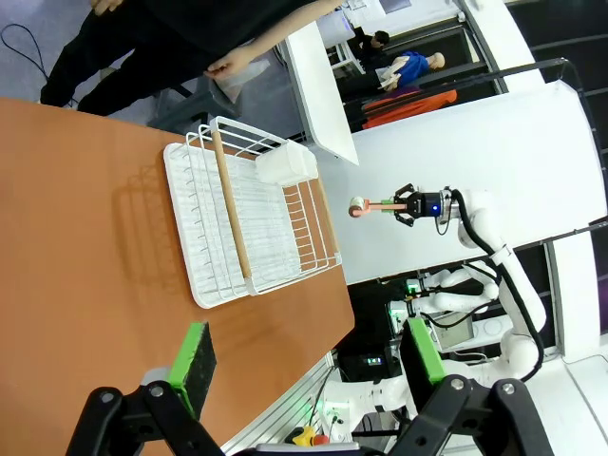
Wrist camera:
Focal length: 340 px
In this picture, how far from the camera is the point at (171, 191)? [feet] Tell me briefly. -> Roughly 1.8 ft from the viewpoint.
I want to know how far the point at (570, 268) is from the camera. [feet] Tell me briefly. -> Depth: 8.9 ft.
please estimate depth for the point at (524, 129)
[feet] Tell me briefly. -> About 6.3 ft.
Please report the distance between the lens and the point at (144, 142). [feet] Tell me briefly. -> 1.7 ft, roughly.
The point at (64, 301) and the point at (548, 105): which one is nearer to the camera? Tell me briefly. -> the point at (64, 301)
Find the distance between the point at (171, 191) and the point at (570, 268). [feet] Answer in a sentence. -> The distance is about 12.0 ft.
